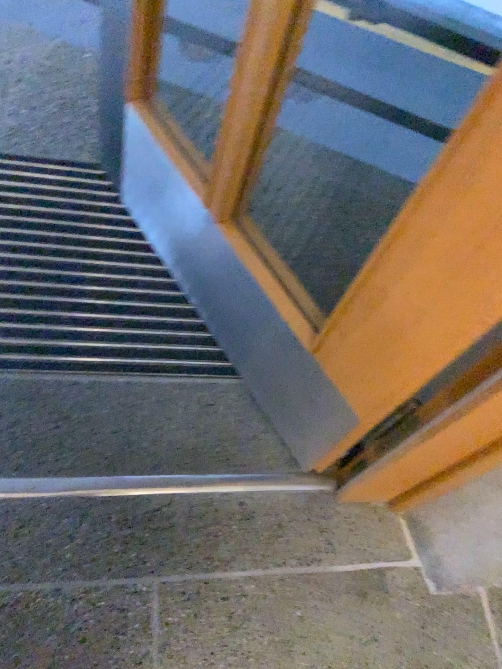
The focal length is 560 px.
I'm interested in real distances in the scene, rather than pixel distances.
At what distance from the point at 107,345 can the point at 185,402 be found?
8.8 inches

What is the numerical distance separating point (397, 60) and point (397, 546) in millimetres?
3446

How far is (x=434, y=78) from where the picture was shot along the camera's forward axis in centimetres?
369

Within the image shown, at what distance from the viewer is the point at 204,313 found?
1.31 metres

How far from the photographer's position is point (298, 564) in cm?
112

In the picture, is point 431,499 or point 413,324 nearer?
point 413,324

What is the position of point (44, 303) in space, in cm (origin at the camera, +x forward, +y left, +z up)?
(128, 47, 6)

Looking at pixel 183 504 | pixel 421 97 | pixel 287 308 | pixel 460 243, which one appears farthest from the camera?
pixel 421 97

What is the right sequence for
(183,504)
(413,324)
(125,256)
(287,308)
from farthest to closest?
(125,256)
(183,504)
(287,308)
(413,324)

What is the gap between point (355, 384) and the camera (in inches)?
36.3

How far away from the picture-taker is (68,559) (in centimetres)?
104

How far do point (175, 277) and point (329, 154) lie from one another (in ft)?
2.52

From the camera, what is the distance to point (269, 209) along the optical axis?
162 cm

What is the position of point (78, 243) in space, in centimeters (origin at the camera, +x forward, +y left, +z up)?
(138, 43, 21)

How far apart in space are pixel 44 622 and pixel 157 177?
0.92 meters

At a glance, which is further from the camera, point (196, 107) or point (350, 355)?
point (196, 107)

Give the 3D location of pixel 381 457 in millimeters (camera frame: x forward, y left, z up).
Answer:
(1034, -244, -241)

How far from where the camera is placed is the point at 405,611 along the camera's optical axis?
3.66ft

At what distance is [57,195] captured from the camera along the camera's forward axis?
1445 mm

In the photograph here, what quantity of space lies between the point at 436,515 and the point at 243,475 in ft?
1.32

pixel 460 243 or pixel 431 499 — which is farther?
pixel 431 499

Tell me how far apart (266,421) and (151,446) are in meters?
0.26

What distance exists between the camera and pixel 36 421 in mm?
1150
